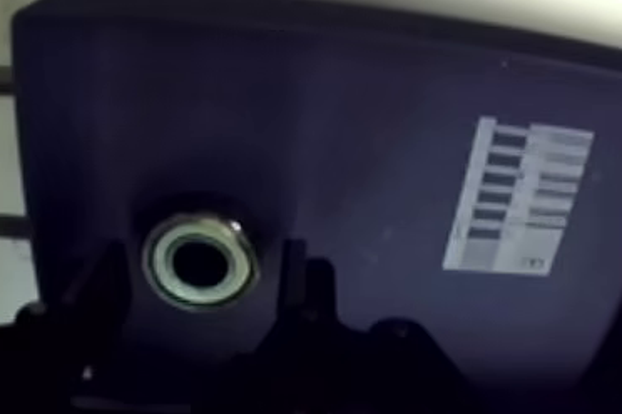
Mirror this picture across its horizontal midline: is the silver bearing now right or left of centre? left
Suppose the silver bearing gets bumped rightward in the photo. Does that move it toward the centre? yes
